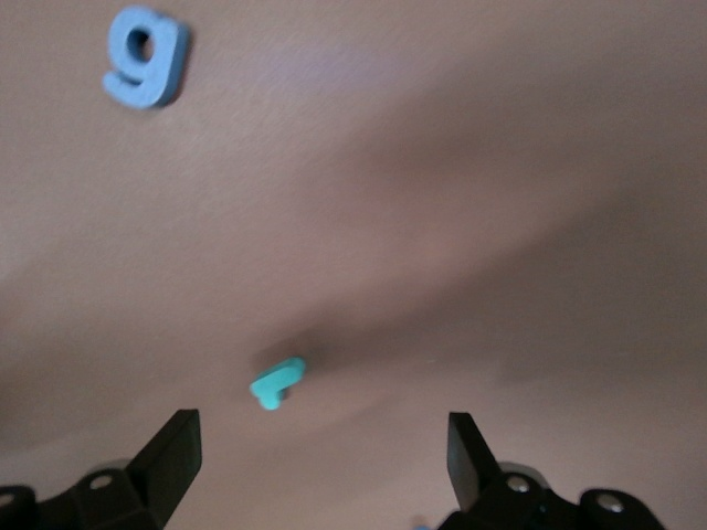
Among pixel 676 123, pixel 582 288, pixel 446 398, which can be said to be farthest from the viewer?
pixel 446 398

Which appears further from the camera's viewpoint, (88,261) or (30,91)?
(88,261)

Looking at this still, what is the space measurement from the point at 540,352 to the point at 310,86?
14.4cm

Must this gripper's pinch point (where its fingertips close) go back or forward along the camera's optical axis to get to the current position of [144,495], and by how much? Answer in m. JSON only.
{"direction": "back", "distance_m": 0.053}

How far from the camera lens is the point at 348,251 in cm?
17.6

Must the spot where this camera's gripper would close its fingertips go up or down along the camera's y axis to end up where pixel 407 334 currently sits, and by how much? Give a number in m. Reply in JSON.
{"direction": "up", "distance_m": 0.030}

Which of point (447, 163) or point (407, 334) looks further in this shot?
point (407, 334)

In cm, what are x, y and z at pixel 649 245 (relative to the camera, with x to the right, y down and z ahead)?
(11.4, -0.8, 16.5)

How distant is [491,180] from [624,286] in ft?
0.232

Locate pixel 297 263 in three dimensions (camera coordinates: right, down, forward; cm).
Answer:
(-2.5, -0.1, 18.0)

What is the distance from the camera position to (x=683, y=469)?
19.6 centimetres

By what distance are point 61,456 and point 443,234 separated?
0.758 ft

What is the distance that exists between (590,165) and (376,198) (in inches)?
3.17

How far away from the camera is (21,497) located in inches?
3.79

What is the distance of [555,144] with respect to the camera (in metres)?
0.156

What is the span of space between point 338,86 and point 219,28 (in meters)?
0.048

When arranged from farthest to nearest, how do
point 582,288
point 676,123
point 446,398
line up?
point 446,398
point 582,288
point 676,123

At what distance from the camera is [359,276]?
0.179 metres

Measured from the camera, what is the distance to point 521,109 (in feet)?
0.503

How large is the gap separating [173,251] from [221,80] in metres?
0.073

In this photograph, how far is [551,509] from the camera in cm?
10.0

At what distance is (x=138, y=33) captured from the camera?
0.497 feet

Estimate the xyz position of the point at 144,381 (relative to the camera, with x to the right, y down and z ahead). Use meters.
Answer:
(-0.103, 0.056, 0.206)

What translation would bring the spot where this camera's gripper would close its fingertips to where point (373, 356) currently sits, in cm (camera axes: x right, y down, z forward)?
(1.9, -2.0, 2.7)

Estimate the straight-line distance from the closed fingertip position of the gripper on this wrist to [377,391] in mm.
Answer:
39

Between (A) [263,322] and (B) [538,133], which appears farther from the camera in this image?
(A) [263,322]

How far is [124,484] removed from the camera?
10.2cm
